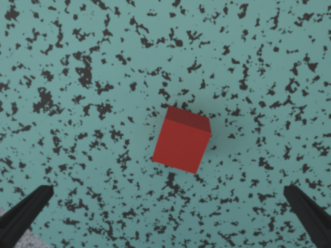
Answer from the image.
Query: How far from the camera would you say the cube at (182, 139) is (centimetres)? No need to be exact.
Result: 18 cm
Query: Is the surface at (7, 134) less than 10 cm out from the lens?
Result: No
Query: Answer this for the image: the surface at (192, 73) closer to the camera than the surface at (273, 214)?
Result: Yes
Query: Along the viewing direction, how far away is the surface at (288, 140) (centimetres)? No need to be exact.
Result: 21 cm
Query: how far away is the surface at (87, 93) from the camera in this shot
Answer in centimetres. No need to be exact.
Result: 21 cm
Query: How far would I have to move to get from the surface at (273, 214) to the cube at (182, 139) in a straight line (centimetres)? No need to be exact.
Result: 11 cm
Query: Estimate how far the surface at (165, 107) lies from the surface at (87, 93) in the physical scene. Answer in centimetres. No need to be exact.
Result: 6 cm
